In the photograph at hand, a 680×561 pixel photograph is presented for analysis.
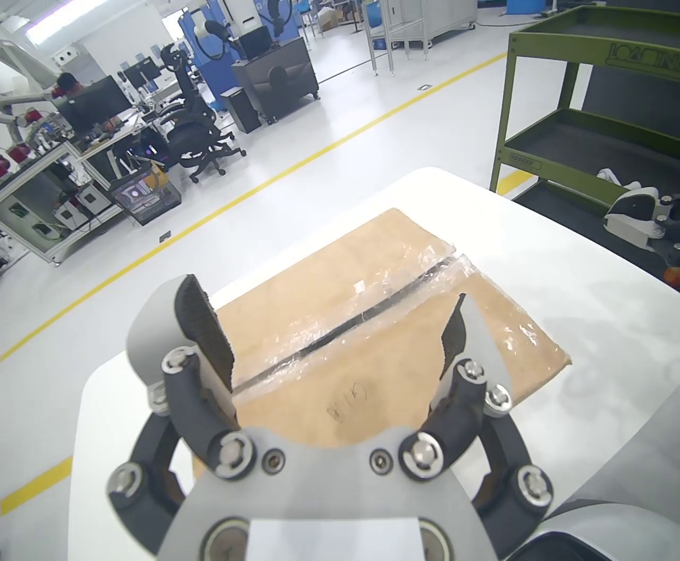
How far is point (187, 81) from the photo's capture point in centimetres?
246.4

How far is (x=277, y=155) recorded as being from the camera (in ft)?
8.221

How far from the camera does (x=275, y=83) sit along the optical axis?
9.498 ft

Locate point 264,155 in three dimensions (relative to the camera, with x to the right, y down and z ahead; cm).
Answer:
(-69.7, -132.6, 260.3)

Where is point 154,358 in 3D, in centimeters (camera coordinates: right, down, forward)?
(-6.1, 2.6, 8.6)

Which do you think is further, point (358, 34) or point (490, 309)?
point (358, 34)

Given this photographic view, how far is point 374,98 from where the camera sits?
2664 millimetres

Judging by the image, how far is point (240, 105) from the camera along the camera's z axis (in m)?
3.070

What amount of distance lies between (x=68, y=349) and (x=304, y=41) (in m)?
3.773

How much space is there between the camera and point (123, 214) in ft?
9.464

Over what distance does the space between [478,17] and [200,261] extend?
5172 mm

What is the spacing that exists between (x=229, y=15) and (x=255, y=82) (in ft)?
2.270

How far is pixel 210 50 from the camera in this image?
3.215m

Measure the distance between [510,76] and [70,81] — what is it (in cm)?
417.2

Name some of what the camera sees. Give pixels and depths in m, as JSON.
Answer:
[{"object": "cardboard box", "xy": [383, 264], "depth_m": 0.274}]

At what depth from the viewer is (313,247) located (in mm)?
581

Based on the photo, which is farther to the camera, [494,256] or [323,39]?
[323,39]
